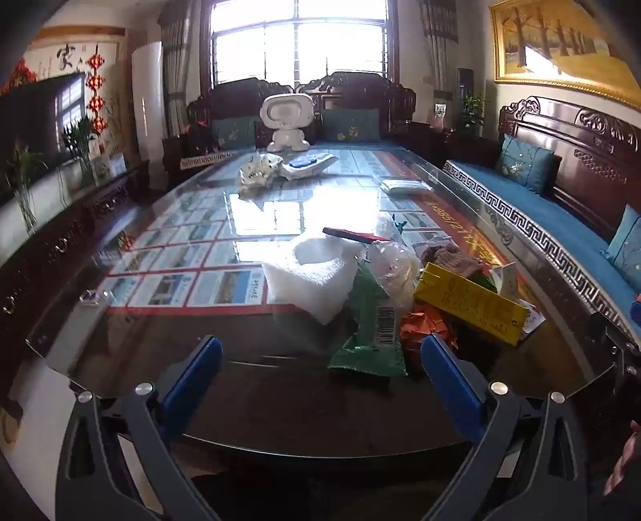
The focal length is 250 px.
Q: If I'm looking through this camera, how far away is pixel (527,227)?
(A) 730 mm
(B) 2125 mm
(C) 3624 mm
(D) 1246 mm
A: (A)
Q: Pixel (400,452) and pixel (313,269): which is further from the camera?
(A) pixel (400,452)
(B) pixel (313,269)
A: (B)
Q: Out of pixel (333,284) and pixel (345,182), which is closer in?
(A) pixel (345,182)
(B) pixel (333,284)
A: (B)
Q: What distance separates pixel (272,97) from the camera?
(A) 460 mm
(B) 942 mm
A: (B)
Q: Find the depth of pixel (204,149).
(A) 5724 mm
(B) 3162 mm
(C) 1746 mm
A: (C)
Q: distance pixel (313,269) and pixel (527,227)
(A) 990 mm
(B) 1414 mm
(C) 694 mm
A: (A)
